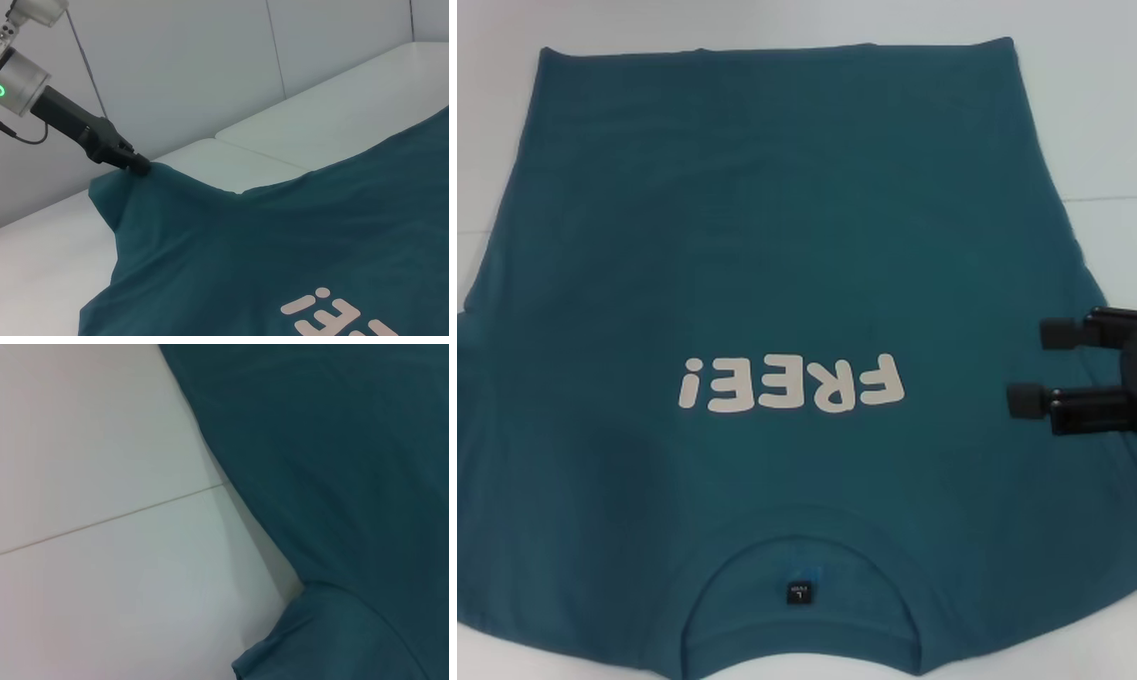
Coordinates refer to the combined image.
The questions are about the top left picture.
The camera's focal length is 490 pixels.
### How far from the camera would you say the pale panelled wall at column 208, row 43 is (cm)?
Somewhere near 94.5 centimetres.

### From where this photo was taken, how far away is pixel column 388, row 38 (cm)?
116.9 centimetres, roughly.

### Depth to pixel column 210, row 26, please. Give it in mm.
937 millimetres.

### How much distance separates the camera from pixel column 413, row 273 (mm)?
Roughly 458 millimetres.

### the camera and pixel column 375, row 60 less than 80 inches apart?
Yes

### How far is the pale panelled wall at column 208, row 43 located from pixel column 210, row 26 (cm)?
~3.2 centimetres

